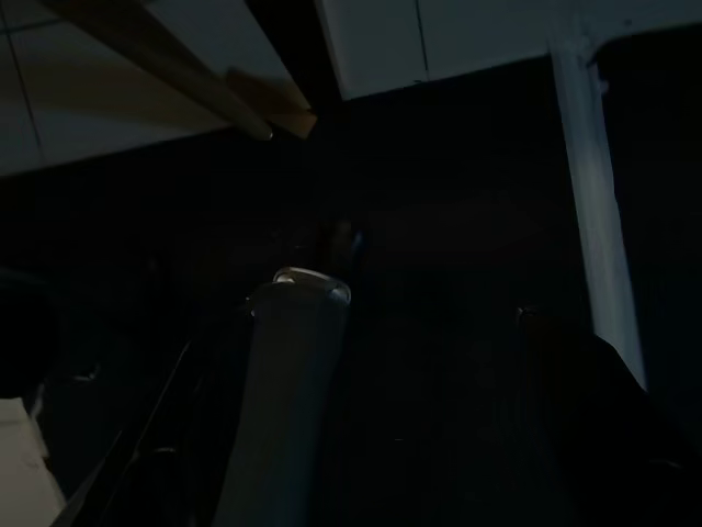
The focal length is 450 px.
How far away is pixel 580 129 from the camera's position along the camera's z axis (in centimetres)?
60.5

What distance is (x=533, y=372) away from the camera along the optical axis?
0.093m

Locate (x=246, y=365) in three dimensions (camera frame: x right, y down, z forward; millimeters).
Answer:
(-25, 25, 100)

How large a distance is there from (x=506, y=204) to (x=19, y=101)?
760 mm

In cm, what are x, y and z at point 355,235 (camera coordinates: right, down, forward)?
(0.2, -2.7, 65.3)

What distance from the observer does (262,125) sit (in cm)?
62.9

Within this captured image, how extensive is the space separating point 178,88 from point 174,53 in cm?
4.2

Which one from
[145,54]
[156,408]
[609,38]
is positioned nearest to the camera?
[156,408]

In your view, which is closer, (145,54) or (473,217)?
(145,54)

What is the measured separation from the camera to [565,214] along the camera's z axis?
618 millimetres

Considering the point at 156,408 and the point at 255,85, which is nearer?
the point at 156,408

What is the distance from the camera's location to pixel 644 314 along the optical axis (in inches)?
24.37

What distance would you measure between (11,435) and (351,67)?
2.669ft

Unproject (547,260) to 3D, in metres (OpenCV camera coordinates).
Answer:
(0.273, 0.011, 0.625)

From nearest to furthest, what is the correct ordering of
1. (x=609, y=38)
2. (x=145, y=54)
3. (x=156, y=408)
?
(x=156, y=408) → (x=145, y=54) → (x=609, y=38)

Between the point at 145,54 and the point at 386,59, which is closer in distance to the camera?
the point at 145,54

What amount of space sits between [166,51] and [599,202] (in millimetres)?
566

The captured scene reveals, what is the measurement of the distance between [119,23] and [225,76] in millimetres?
299

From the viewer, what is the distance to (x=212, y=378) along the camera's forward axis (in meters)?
0.079

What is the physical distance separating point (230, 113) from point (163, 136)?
0.175 meters

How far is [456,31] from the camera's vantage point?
0.609m

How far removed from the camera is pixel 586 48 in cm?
59.4

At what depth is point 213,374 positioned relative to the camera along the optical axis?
8.0 centimetres
